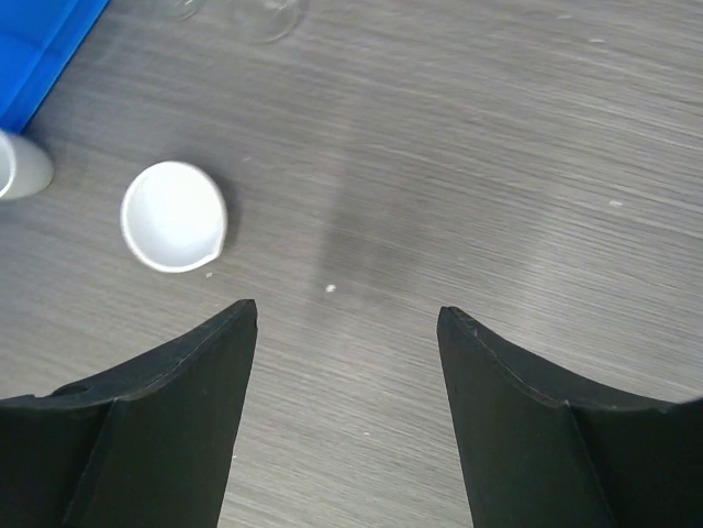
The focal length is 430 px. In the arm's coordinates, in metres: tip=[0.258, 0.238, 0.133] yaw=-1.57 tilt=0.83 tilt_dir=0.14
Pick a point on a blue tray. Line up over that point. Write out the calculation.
Blue tray: at (42, 32)
Where the gripper would land: (377, 282)
Offset right in the picture ≈ -0.195 m
Offset up in the picture ≈ 0.147 m
Picture right, in the arm's axes = (cos(yaw), sin(yaw)) = (cos(-1.57), sin(-1.57)) = (0.001, -1.000)
Picture up, in the arm's axes = (-sin(yaw), cos(yaw)) = (1.000, 0.001)
Move = offset right · picture right + offset up · picture up = -0.195 · (0.001, -1.000) + 0.147 · (1.000, 0.001) = (0.147, 0.195) m
Target = tip + move = (0.258, 0.238) + (0.147, 0.195) = (0.405, 0.433) m
Distance to move = √(0.147² + 0.195²) = 0.244 m
Already lined up (within 0.02 m)? 0.244 ≥ 0.02, so no
